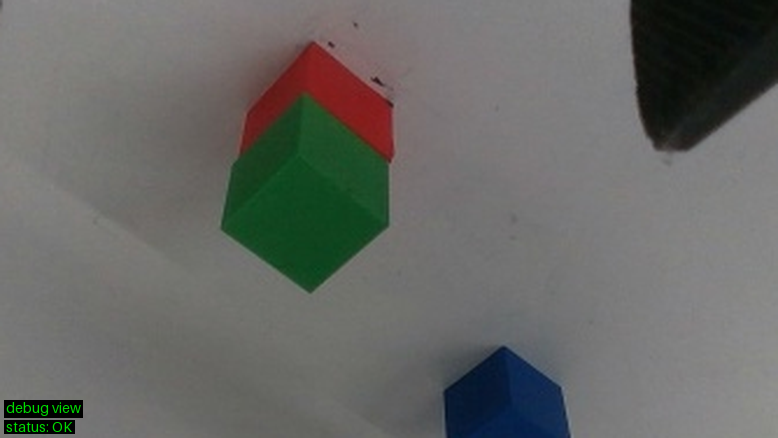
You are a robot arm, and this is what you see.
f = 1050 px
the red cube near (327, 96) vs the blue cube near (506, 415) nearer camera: The red cube.
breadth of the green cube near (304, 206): 6.7 cm.
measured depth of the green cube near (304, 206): 42.1 cm.
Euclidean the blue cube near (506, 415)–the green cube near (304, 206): 19.4 cm.
